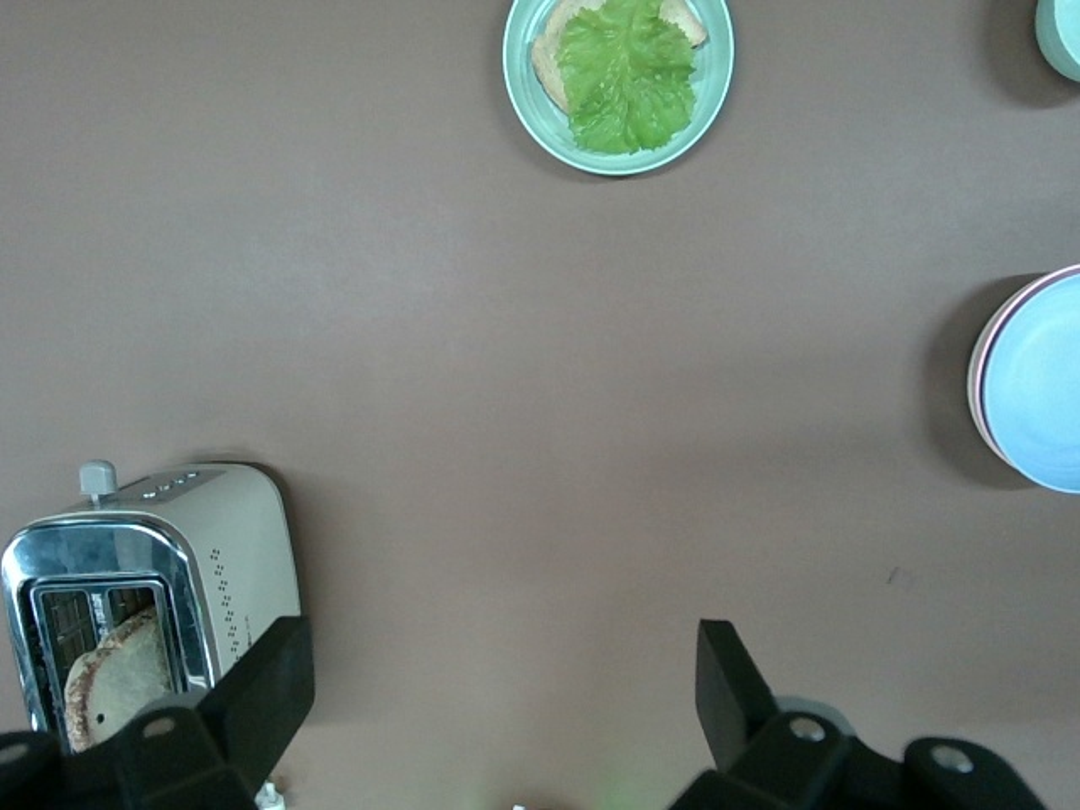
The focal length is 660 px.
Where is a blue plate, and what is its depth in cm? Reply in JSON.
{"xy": [1033, 363], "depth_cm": 59.6}
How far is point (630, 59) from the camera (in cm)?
54.4
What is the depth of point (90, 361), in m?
0.631
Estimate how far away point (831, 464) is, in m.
0.633
